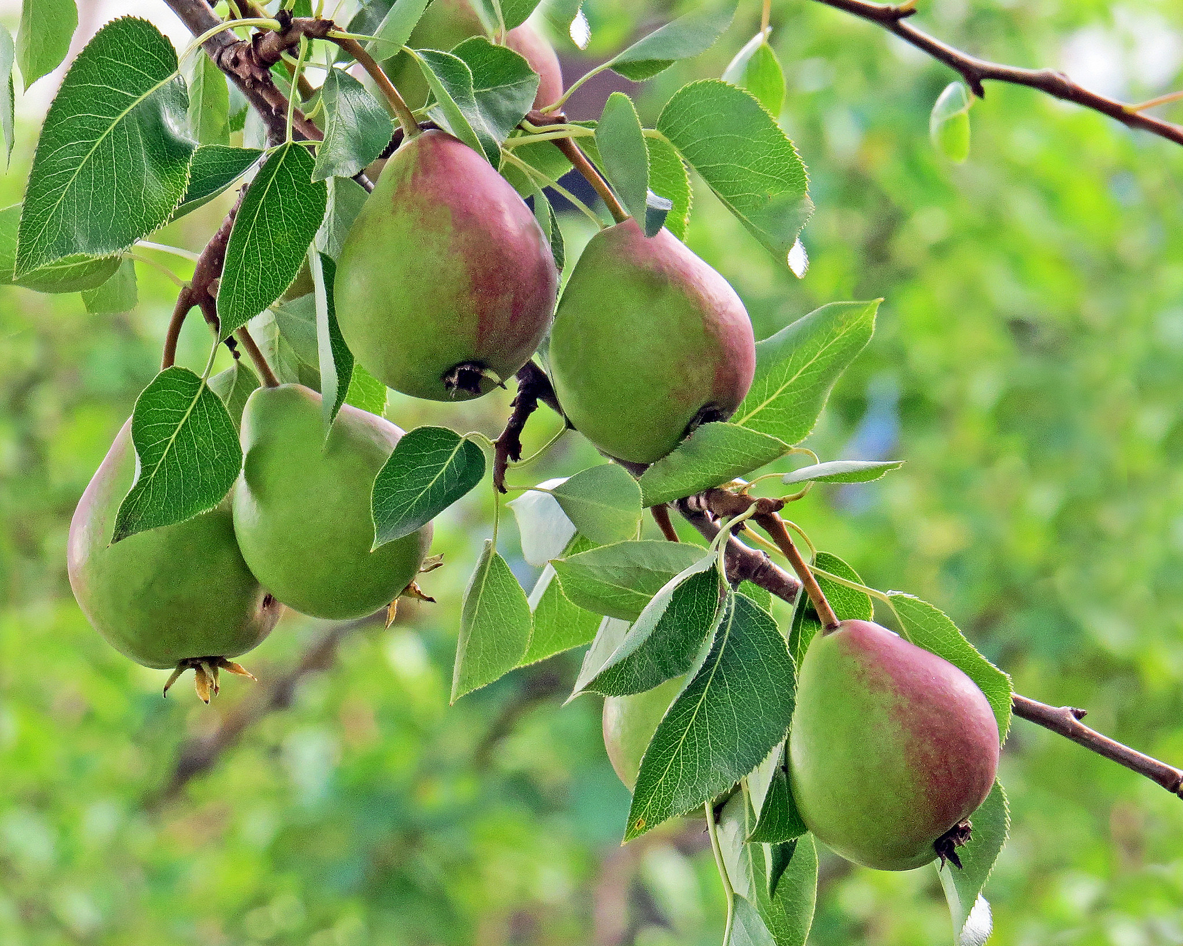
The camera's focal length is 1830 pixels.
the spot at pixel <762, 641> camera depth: 503 mm
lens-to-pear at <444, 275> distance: 494 mm
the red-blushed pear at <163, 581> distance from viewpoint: 562 mm
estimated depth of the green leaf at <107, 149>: 499 mm
